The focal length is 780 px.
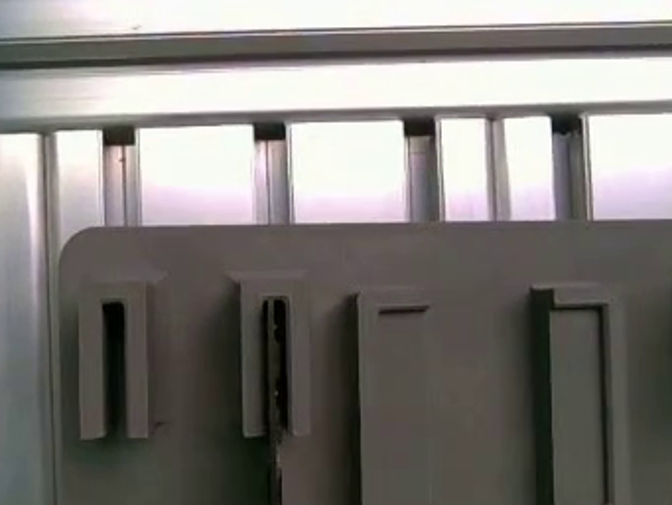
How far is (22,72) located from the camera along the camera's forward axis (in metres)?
0.197

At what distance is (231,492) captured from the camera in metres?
0.193

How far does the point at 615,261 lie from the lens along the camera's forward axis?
0.700 ft

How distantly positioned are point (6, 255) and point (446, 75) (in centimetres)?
12.5

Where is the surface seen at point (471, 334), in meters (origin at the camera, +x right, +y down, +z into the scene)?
(0.034, 0.021, 0.205)

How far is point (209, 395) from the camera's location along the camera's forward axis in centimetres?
19.3

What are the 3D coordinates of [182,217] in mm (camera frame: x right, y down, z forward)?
(-40, -9, 200)

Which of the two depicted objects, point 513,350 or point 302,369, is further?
point 513,350

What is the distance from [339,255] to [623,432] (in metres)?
0.080

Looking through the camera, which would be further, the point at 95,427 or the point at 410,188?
the point at 410,188

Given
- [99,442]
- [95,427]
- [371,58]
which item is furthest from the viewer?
[371,58]

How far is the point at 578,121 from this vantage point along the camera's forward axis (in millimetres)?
222

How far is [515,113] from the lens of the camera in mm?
219

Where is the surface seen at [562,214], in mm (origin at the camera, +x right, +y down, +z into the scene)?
(60, -10, 220)

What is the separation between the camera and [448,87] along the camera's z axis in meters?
0.216

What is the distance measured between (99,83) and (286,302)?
8.0cm

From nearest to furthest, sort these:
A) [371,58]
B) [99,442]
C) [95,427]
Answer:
[95,427] < [99,442] < [371,58]

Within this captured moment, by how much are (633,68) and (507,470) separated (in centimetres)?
11.3

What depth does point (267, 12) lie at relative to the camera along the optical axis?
0.208 m

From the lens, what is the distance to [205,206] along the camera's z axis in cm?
20.2

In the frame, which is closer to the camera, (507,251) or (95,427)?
(95,427)

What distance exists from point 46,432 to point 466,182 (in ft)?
0.419

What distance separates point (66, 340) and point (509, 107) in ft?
0.431
